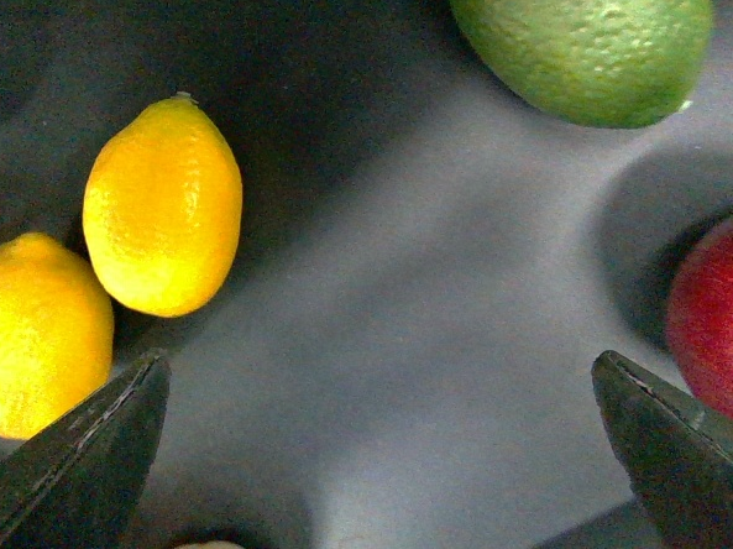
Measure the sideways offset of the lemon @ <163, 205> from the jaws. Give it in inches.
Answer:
Left: 2.7 in
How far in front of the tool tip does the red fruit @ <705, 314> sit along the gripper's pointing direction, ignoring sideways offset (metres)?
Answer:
0.053 m
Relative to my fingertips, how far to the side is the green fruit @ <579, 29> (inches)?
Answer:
Right: 2.4 in
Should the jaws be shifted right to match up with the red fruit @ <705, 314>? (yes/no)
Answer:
Yes
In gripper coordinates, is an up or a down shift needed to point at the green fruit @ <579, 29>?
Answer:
Up
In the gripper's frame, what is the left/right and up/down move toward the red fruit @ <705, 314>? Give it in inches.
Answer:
Right: 4.4 in, then down: 1.0 in
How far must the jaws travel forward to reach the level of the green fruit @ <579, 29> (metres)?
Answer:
0.079 m
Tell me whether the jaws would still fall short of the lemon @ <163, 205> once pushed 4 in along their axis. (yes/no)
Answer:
No
